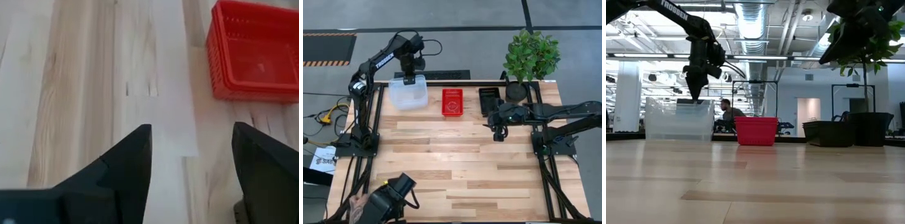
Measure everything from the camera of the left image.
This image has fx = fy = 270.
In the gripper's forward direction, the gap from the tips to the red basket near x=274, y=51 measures 0.283 meters.
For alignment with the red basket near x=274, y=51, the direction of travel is right.
